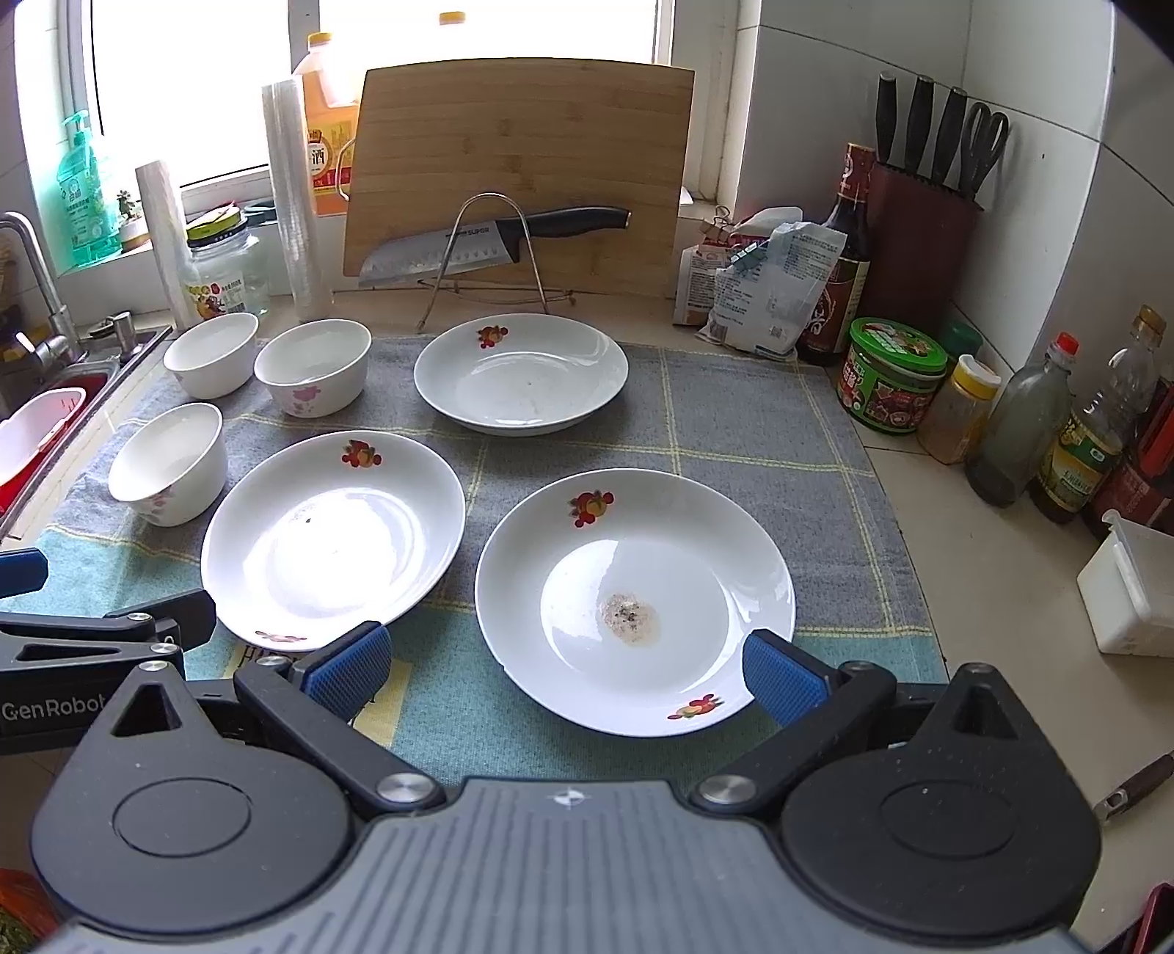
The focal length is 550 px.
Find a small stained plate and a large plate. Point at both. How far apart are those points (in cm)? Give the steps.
Small stained plate: pixel (507, 376), depth ≈ 47.7 cm
Large plate: pixel (340, 531), depth ≈ 35.0 cm
Offset in the image plane ≈ 16.7 cm
Depth offset = 47.7 − 35.0 = 12.7 cm
Straight-line distance = √(offset in the image plane² + depth offset²) = √(16.7² + 12.7²) = 21.0 cm
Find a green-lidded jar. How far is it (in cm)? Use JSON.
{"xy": [894, 369], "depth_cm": 41.0}
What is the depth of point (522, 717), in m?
0.27
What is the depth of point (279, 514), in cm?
35.3
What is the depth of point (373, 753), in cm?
6.2
